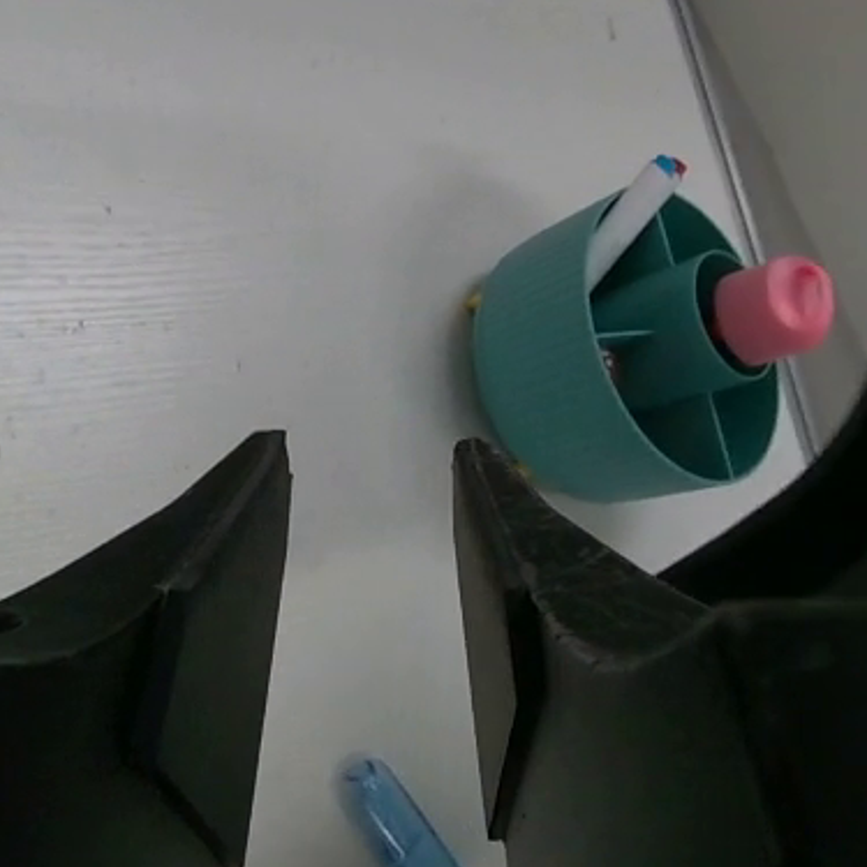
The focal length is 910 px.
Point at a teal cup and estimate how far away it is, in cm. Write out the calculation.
Location: (643, 375)
Edges: (571, 215), (664, 493)
Apparent size = √((664 - 571)² + (493 - 215)²) = 293 px
Real size ≈ 13.5 cm
Distance from the camera = focal length × real size / apparent size = 910 × 13.5 / 293 = 41.9 cm
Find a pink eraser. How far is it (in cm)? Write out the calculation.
Location: (771, 304)
Edges: (712, 331), (833, 291)
Apparent size = √((833 - 712)² + (331 - 291)²) = 127 px
Real size ≈ 5.1 cm
Distance from the camera = focal length × real size / apparent size = 910 × 5.1 / 127 = 36.5 cm
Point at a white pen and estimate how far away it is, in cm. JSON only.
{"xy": [643, 213], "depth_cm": 42.5}
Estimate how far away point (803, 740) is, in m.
0.03
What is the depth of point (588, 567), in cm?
8.9
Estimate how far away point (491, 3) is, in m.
0.57
